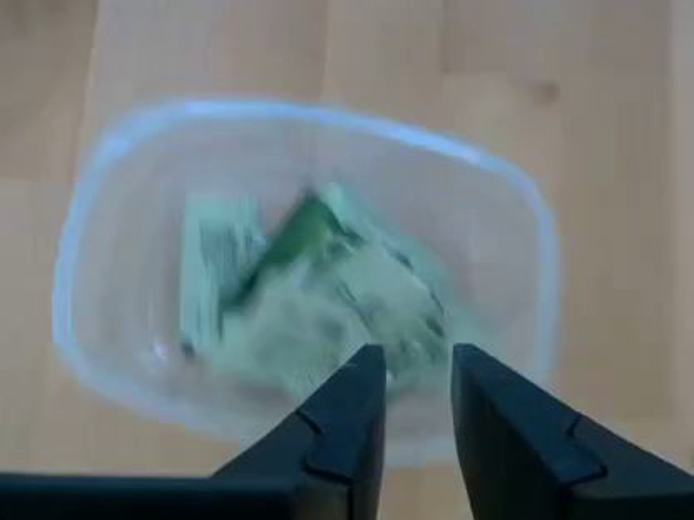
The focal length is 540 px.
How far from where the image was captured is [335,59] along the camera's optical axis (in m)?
0.217

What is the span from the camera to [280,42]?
21.8 cm

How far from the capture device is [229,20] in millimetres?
219

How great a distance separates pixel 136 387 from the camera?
0.629 feet

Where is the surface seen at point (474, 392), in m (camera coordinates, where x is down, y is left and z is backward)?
(0.021, -0.020, -0.084)

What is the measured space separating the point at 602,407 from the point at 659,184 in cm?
9.0

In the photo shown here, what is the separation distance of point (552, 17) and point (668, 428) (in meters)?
0.168

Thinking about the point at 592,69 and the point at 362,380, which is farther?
the point at 592,69

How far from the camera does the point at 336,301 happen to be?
0.590ft

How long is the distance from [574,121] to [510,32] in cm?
4.5

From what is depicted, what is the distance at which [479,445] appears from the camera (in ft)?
0.268

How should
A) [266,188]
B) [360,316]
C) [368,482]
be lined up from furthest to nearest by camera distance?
[266,188]
[360,316]
[368,482]

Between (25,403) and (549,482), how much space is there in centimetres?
19.3

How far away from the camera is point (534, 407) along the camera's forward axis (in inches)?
2.95

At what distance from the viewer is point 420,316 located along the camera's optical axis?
0.186 meters

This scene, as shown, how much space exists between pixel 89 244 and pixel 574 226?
0.605ft

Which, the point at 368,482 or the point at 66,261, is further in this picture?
the point at 66,261

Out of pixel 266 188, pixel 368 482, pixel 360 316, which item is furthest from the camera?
pixel 266 188

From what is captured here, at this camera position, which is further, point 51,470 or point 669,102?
point 669,102

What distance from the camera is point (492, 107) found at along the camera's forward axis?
8.51 inches

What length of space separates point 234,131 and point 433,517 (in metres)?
0.161

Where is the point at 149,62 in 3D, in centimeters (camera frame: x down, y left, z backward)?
(-7.8, 7.8, -21.5)

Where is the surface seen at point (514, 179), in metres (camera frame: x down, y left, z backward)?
(-0.031, -0.065, -0.211)
